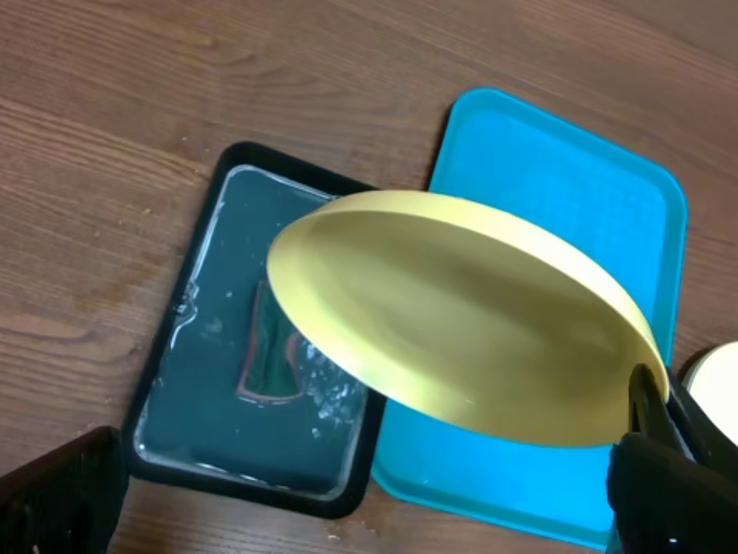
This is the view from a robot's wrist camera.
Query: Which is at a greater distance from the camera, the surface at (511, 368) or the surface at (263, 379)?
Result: surface at (263, 379)
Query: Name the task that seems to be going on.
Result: Moving or washing a dish
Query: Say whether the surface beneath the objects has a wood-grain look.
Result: Yes, it does.
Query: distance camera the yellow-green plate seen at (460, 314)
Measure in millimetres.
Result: 247
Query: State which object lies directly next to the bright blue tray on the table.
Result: A black-rimmed tray holding clear liquid is next to the blue tray.
